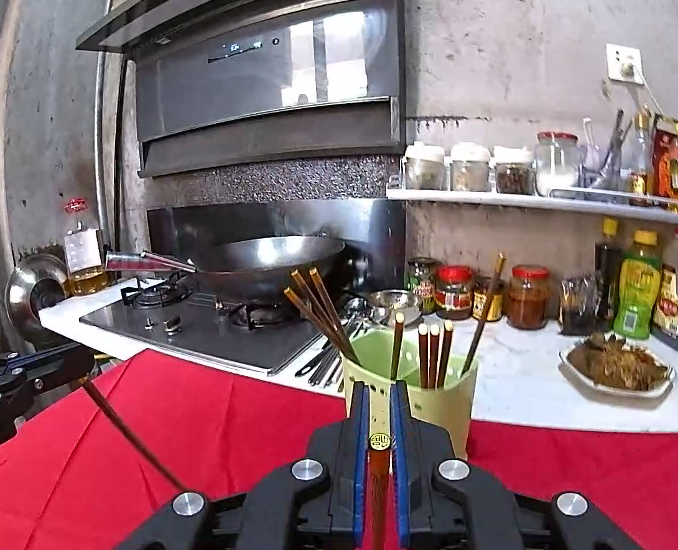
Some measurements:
Q1. Which one is deeper in the image, the spot at pixel (305,134) or the spot at pixel (96,252)?
A1. spot at pixel (96,252)

Q2. Looking at this photo, is the spot at pixel (243,381) farther from the camera than the spot at pixel (80,204)?
A2. no

Q3. How much more distant than the spot at pixel (419,260) is the spot at pixel (97,187), in cm? Digits only.
A3. 34.9

Q4. What's the depth to the spot at pixel (82,281), in cm? Digits only.
A4. 119.0

Q5. I need the actual distance from the spot at pixel (243,381) to the spot at pixel (419,260), not the on-screen one. [cm] Digits only.
A5. 48.6

